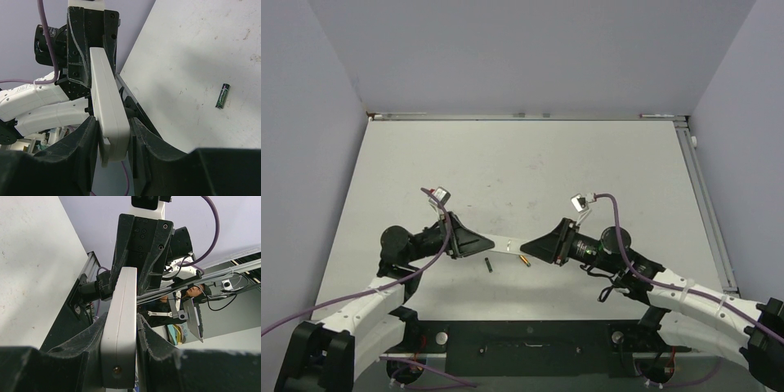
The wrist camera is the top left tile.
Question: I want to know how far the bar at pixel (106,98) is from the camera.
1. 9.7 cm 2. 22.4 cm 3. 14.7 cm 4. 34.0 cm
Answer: 3. 14.7 cm

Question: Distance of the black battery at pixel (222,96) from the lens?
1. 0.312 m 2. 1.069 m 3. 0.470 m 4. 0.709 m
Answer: 1. 0.312 m

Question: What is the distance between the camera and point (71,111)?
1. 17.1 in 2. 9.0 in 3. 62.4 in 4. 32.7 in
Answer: 1. 17.1 in

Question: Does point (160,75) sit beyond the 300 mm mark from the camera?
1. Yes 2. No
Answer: 1. Yes

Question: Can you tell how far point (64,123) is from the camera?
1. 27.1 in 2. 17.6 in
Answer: 2. 17.6 in

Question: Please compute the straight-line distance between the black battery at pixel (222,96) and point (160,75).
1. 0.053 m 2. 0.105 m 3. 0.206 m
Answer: 3. 0.206 m

